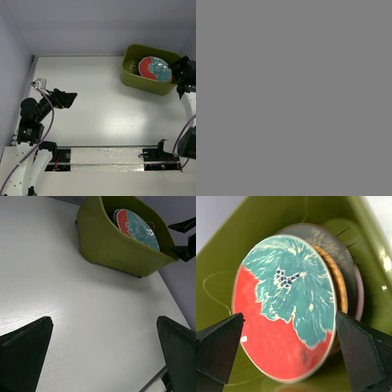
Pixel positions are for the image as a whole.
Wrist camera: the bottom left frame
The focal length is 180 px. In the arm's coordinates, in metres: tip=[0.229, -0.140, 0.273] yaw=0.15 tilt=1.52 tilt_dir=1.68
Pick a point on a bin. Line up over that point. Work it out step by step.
Bin: at (114, 249)
Spot straight below the gripper: (19, 377)
Offset right in the image ≈ 0.147 m
Offset up in the image ≈ 0.360 m
Image right, in the arm's axes = (cos(yaw), sin(yaw)) = (cos(0.15), sin(0.15)) = (0.989, 0.149)
Image up, in the arm's axes = (-sin(yaw), cos(yaw)) = (-0.149, 0.989)
Move = offset right · image right + offset up · image up = 0.147 · (0.989, 0.149) + 0.360 · (-0.149, 0.989) = (0.092, 0.378) m
New position = tip + move = (0.229, -0.140) + (0.092, 0.378) = (0.321, 0.238) m
Distance to move = √(0.092² + 0.378²) = 0.389 m
Lined up already (within 0.02 m)? 0.389 ≥ 0.02, so no
